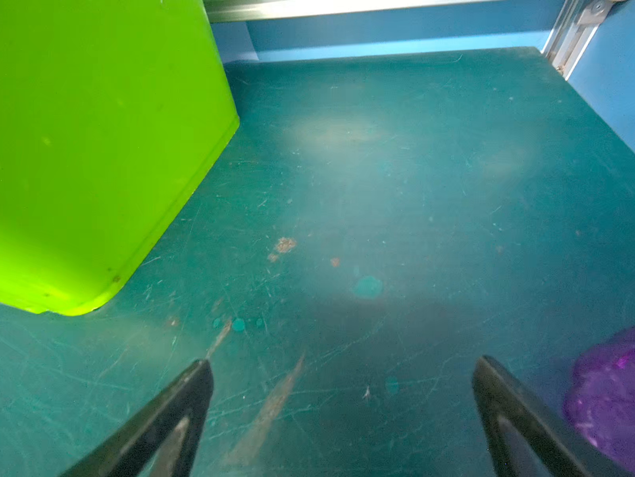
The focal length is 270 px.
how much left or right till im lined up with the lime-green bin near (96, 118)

Roughly 13.4cm to the left for the lime-green bin near (96, 118).

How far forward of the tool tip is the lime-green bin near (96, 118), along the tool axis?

Looks like 10.0cm.

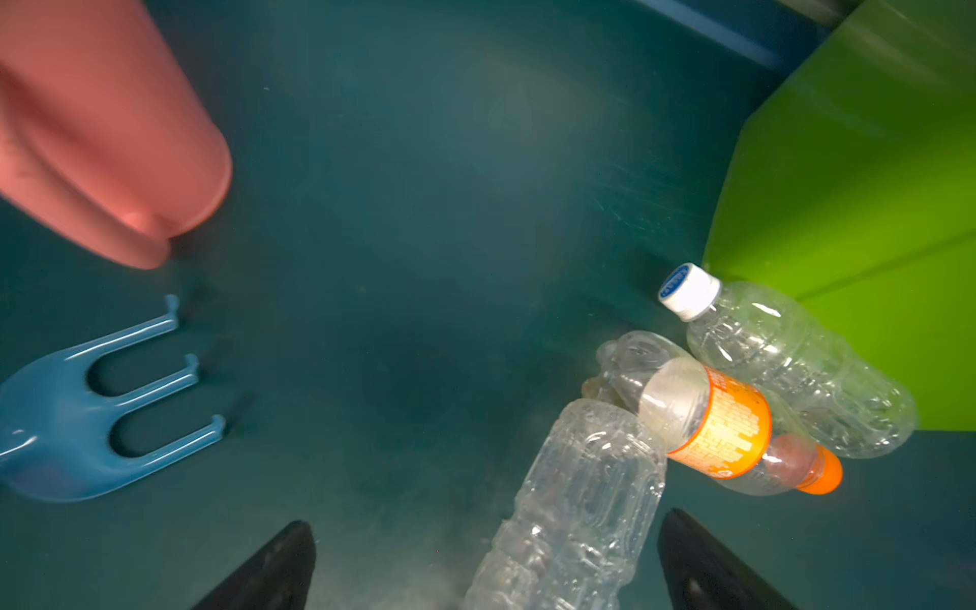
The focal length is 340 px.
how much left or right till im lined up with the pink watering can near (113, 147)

Roughly 15.3cm to the left for the pink watering can near (113, 147).

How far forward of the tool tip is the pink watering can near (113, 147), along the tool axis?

Looks like 10.3cm.

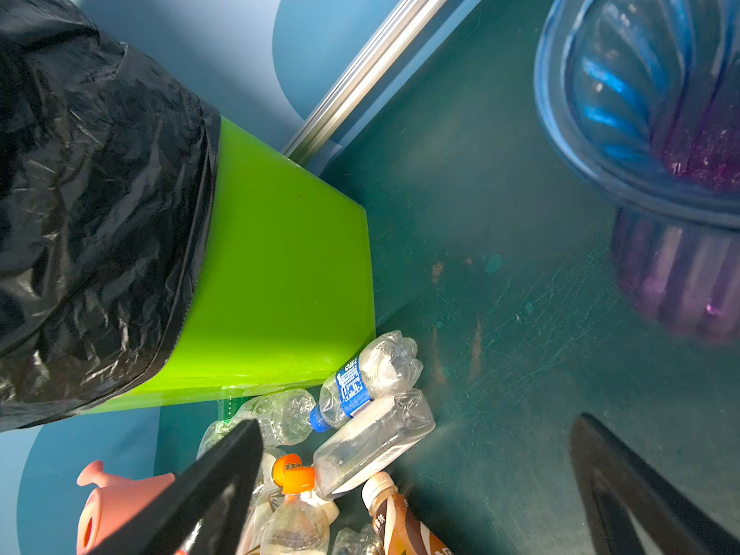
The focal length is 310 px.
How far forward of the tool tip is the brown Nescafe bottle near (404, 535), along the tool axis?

Looks like 7.5cm.

